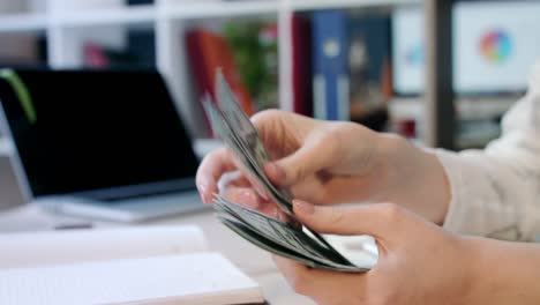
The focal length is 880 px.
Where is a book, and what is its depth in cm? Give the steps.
Pixel: (330, 65)
Edges: (328, 9), (331, 119)
Span in the image = sqrt((331 - 328)^2 + (119 - 9)^2) = 110 px
Actual span ≈ 28.0 cm
Depth = focal length * actual span / span in the image = 880 * 28.0 / 110 = 224.0 cm
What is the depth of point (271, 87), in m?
2.439
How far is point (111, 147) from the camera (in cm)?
184.0
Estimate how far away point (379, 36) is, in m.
2.455
